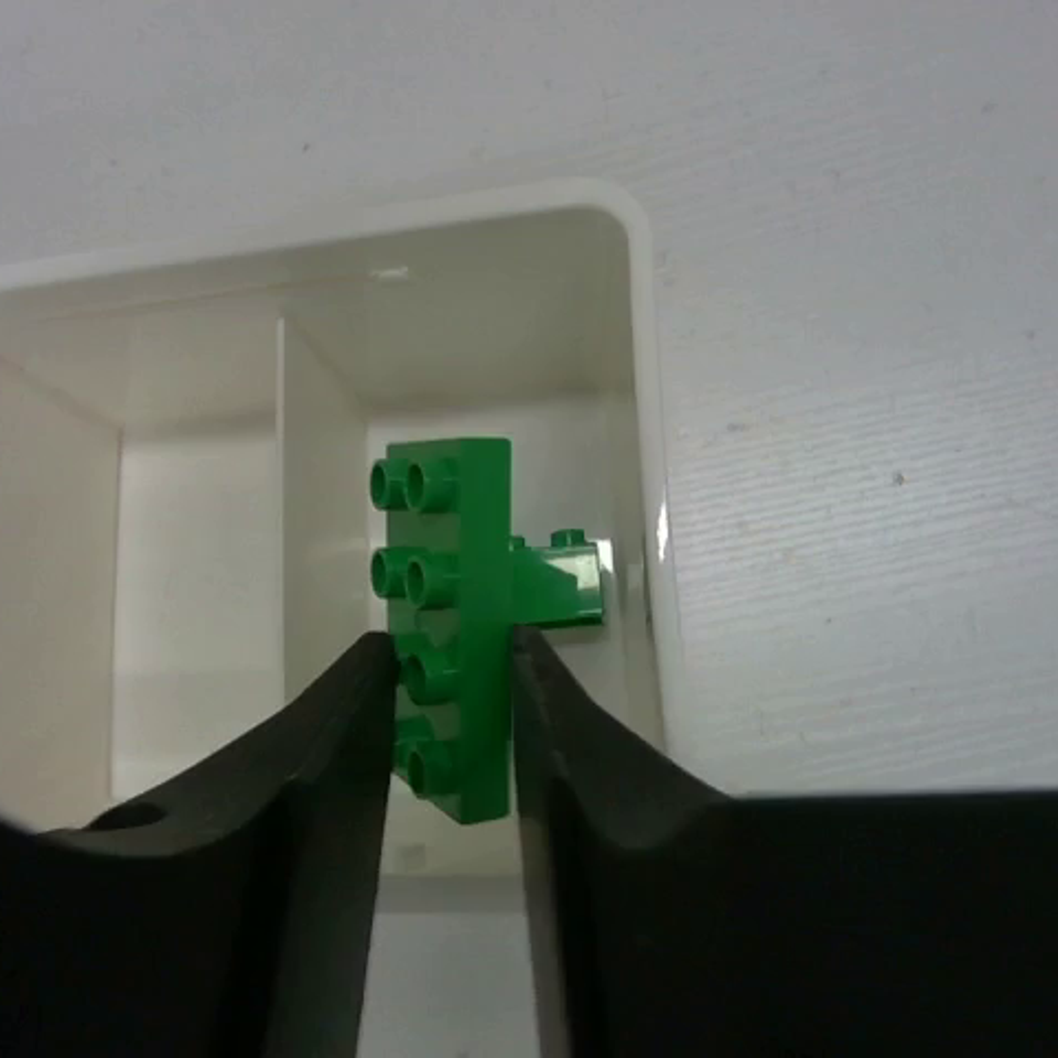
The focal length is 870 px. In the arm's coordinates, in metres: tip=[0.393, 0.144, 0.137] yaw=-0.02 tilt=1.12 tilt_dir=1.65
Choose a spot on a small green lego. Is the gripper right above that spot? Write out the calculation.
Small green lego: at (457, 578)
Where the gripper would land: (452, 647)
Gap right in the image ≈ 0.004 m
Gap up in the image ≈ 0.009 m
Image right, in the arm's axes = (cos(yaw), sin(yaw)) = (cos(-0.02), sin(-0.02)) = (1.000, -0.020)
Image up, in the arm's axes = (-sin(yaw), cos(yaw)) = (0.020, 1.000)
Move = gap right × image right + gap up × image up = 0.004 × (1.000, -0.020) + 0.009 × (0.020, 1.000) = (0.004, 0.009) m
New position = tip + move = (0.393, 0.144) + (0.004, 0.009) = (0.397, 0.153) m
Length of the move = √(0.004² + 0.009²) = 0.010 m
Lined up (within 0.02 m)? 0.010 < 0.02, so yes
